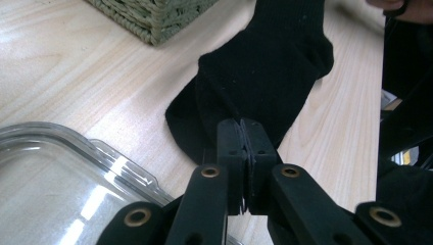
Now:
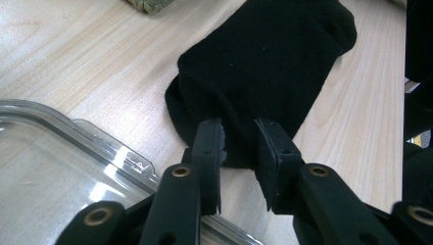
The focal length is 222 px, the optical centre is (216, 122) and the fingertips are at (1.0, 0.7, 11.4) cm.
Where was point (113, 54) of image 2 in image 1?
[123, 81]
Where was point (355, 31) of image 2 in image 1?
[333, 58]
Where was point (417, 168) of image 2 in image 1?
[393, 184]
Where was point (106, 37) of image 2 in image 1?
[117, 66]
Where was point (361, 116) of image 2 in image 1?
[340, 137]
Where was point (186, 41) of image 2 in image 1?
[186, 69]
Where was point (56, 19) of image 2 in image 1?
[75, 51]
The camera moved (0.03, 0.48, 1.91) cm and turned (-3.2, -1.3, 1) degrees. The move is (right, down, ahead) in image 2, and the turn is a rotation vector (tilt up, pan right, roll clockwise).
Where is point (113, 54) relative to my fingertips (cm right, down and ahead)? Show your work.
Match in image 1: (123, 81)
Lens distortion: small
With the camera's turn undone = (123, 81) rotated by (3.2, 1.3, -1) degrees = (127, 70)
Shift in y = 70 − 54 = 16 px
Pixels from centre = 70 − 122 = -52 px
Depth = (focal length × move down − pixels from centre × move ahead) ÷ shift = (222 × 0.48 − (-52) × 1.91) ÷ 16 = (106.56 − (-99.32)) ÷ 16 = 205.88 ÷ 16 = 12.9 cm
Right of the camera = (x − centre x) × depth ÷ focal length = (113 − 216) × 12.9 ÷ 222 = -6.0 cm
Down from the camera = (y − centre y) × depth ÷ focal length = (54 − 122) × 12.9 ÷ 222 = -4.0 cm
Offset = (right, down, depth) − fingertips = (-6.0, -4.0, 12.9) − (1.0, 0.7, 11.4) = (-7.0, -4.7, 1.5) cm
Between the fingers? no
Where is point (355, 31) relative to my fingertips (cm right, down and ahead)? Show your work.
Match in image 1: (333, 58)
Lens distortion: small, but there's too little parallax to triangulate reliably
Depth ≈ 19.9 cm
Right of the camera ≈ 12.6 cm
Down from the camera ≈ -8.3 cm
Offset = (right, down, depth) − fingertips = (12.6, -8.3, 19.9) − (1.0, 0.7, 11.4) = (11.6, -9.0, 8.5) cm
Between the fingers? no
